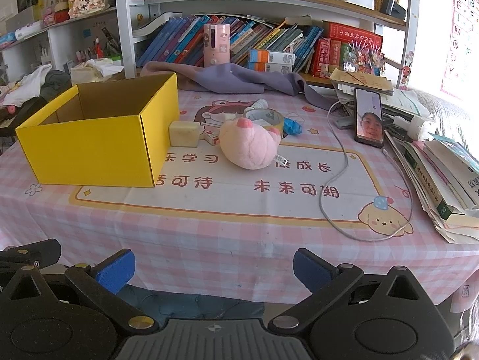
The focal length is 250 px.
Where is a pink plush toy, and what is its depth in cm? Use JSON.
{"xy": [251, 147], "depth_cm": 34.2}
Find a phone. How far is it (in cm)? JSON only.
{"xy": [368, 107], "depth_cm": 48.0}
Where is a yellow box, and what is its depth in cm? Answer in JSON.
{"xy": [101, 133], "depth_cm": 29.9}
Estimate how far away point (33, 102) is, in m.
0.67
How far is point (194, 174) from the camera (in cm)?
38.5
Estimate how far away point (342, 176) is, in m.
0.38
